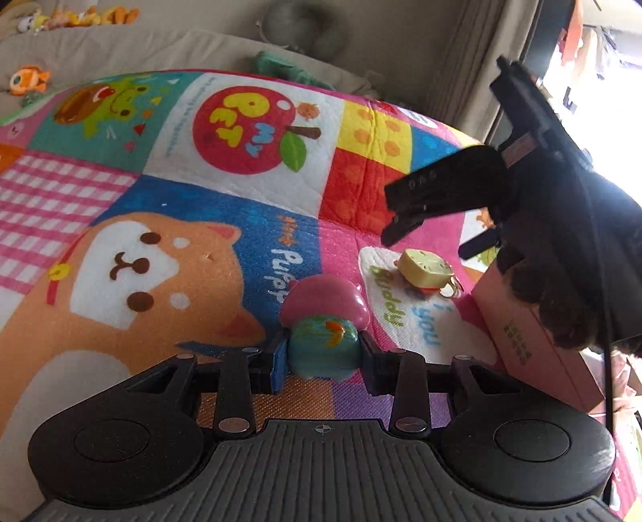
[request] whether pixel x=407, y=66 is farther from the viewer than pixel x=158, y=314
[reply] yes
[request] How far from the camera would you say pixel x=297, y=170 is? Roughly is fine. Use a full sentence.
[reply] The range from the camera to pixel x=297, y=170 is 0.32 metres.
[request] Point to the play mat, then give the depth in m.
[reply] x=169, y=225, 0.22 metres
